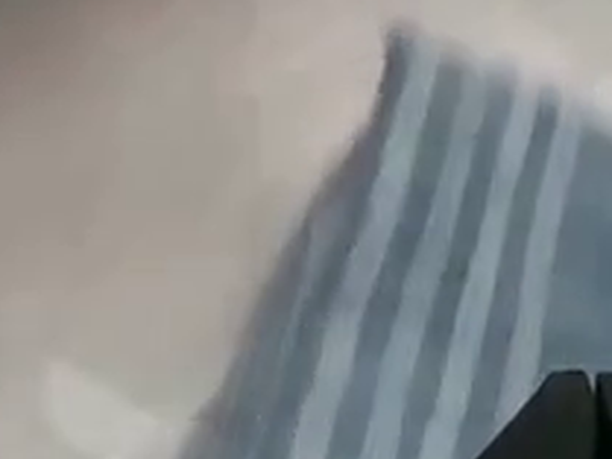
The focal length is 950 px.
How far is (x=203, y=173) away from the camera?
333 mm

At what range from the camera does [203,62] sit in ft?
1.237

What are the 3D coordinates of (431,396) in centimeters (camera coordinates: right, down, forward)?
(3.5, 4.7, 26.3)

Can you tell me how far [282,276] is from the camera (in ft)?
0.996

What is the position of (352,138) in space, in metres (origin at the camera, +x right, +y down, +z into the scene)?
(0.019, -0.034, 0.361)

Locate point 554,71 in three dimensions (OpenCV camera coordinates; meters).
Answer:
(0.115, -0.073, 0.428)

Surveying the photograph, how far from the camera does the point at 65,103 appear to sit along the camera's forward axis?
0.344 m

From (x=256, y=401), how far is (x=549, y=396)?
0.174m

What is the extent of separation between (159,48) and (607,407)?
31.2 cm

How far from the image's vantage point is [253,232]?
0.315 m

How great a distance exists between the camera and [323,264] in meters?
0.297

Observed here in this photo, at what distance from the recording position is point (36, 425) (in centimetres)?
25.2

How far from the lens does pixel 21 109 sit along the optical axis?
339 millimetres

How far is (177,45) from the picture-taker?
38.3 centimetres

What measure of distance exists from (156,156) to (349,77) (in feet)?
0.311

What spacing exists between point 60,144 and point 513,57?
0.206 metres
